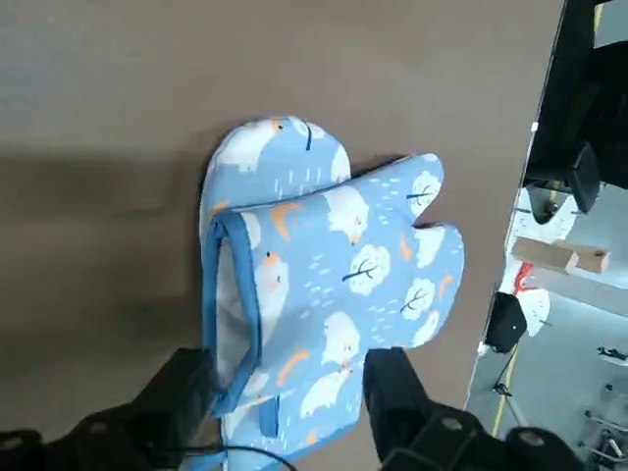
less depth (the point at (340, 69) vs the point at (463, 68)) ... The point at (340, 69).
the point at (414, 237) to the point at (423, 238) dist ... 15 millimeters.
the point at (497, 421) or the oven mitt seen at (324, 279) farther away ... The point at (497, 421).
distance from camera to the point at (414, 237) ... 304 millimeters.
depth of the point at (374, 178) ... 260 millimeters.
the point at (423, 238) camera depth ... 315 millimeters.
